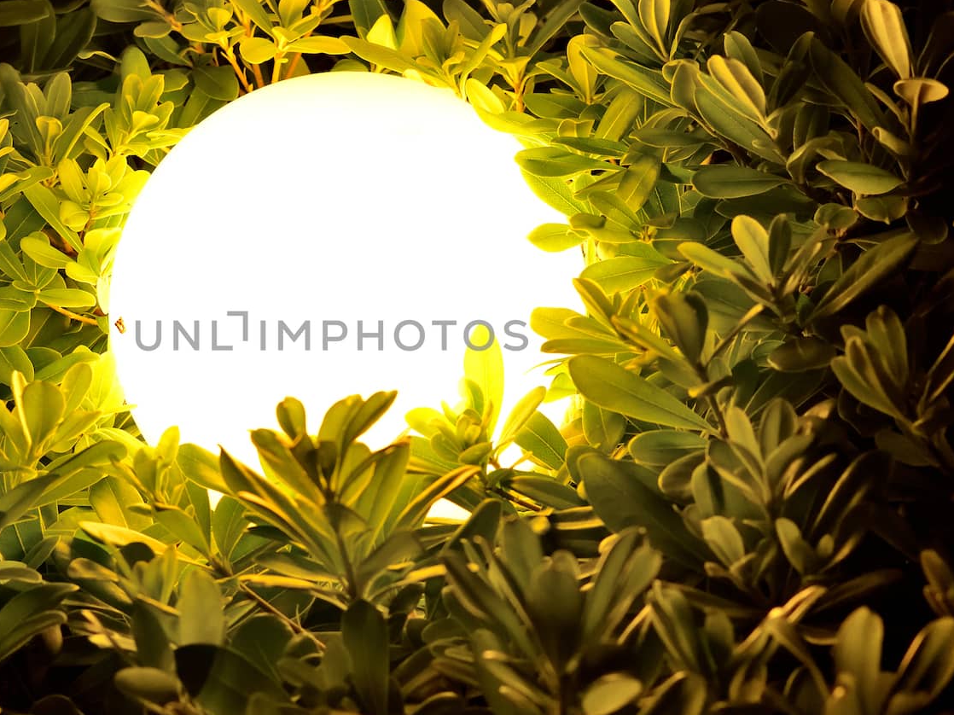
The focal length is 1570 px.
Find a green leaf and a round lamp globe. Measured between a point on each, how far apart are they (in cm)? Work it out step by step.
Green leaf: at (631, 394), depth ≈ 91.9 cm
Round lamp globe: at (328, 260), depth ≈ 97.7 cm
Difference across the image ≈ 19.5 cm
Depth difference = 97.7 − 91.9 = 5.8 cm
Total distance = √(difference across the image² + depth difference²) = √(19.5² + 5.8²) = 20.3 cm
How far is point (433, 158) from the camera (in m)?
0.998
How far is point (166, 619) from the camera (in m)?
0.820
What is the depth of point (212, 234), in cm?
99.8
